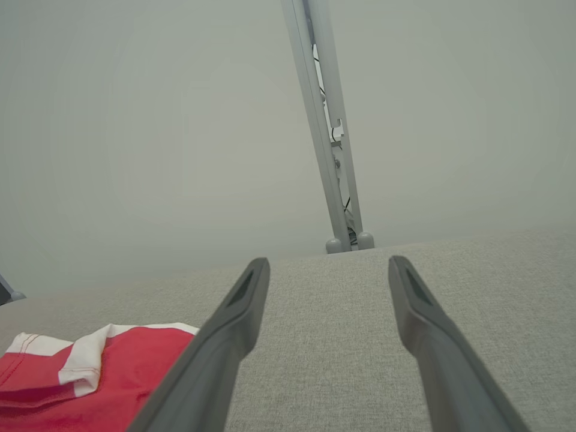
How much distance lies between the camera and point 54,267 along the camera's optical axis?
2.902ft

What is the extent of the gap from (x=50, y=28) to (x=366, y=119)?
641 mm

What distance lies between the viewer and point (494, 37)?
0.491 metres

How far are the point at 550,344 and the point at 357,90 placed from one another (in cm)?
51.8

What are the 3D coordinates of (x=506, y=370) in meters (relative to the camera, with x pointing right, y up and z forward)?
(0.154, -0.110, 0.183)

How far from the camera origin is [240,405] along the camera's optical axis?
218 millimetres

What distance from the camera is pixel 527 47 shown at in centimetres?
48.5

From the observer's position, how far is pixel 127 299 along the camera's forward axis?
437 millimetres

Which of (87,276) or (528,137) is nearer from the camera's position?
(528,137)

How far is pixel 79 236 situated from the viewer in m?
0.826

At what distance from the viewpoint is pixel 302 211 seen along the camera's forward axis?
692 mm

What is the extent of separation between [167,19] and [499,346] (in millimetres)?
713

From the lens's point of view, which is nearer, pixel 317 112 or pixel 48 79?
pixel 317 112

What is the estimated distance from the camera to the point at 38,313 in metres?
0.476

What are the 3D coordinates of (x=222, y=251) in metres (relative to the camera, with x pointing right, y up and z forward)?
(-0.163, -0.091, 0.772)

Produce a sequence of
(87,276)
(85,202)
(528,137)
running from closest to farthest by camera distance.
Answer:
1. (528,137)
2. (85,202)
3. (87,276)

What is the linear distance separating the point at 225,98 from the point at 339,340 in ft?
1.757

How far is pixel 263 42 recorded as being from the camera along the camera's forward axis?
1.889 ft

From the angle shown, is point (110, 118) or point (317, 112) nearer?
point (317, 112)

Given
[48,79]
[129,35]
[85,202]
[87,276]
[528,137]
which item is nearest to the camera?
[528,137]

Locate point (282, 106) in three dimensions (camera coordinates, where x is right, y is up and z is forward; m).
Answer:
(-0.010, 0.217, 0.612)

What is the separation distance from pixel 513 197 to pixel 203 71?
69.0 centimetres

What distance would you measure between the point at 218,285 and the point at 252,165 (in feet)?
1.097
